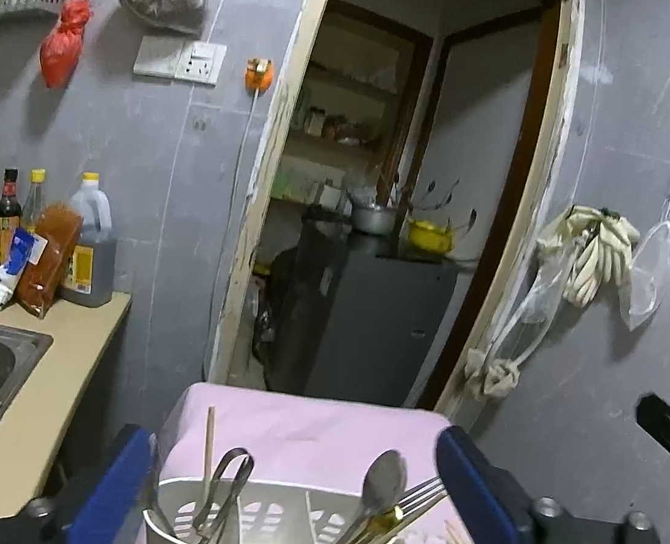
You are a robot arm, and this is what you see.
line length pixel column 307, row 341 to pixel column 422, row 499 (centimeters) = 120.4
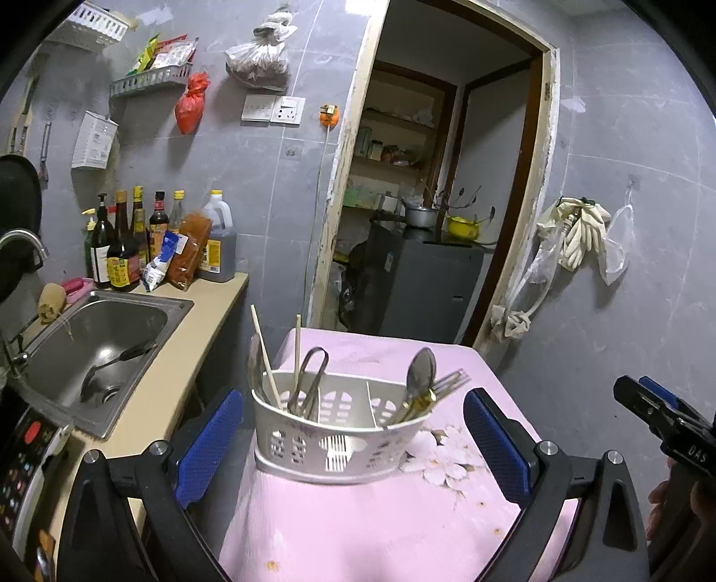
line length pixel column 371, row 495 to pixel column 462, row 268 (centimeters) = 126.6
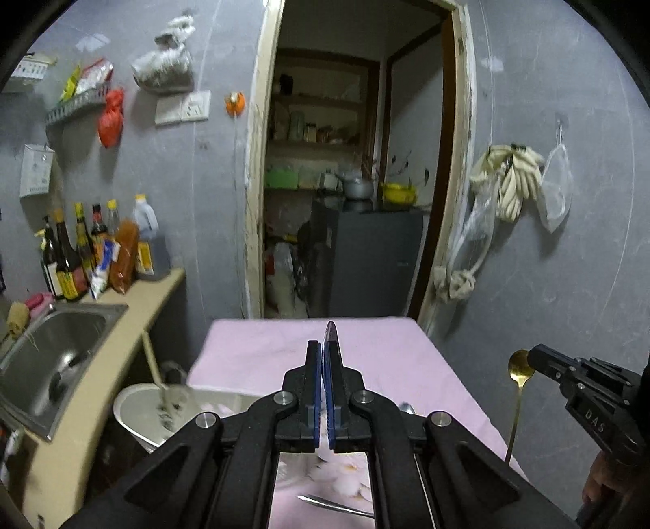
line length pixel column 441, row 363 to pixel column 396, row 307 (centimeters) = 102.3
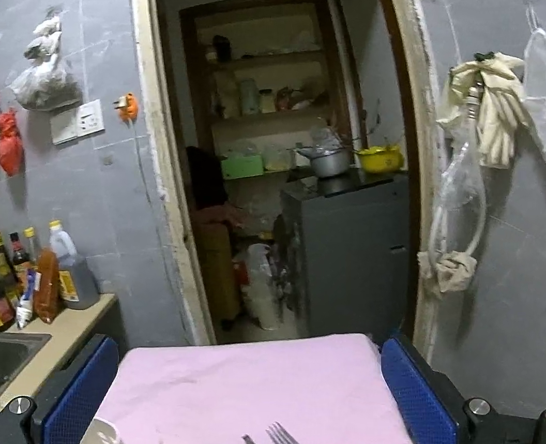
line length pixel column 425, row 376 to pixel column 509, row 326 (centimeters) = 81.6
